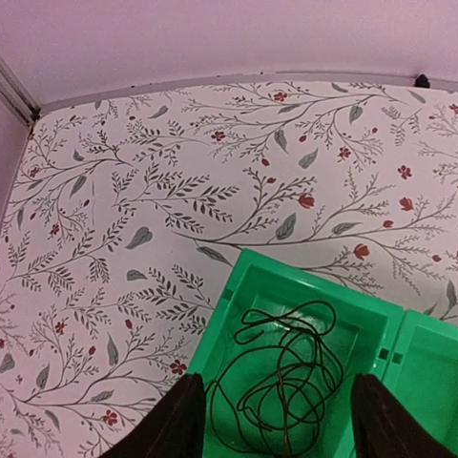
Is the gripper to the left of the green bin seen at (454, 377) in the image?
Yes.
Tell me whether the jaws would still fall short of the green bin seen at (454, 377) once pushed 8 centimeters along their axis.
Yes.
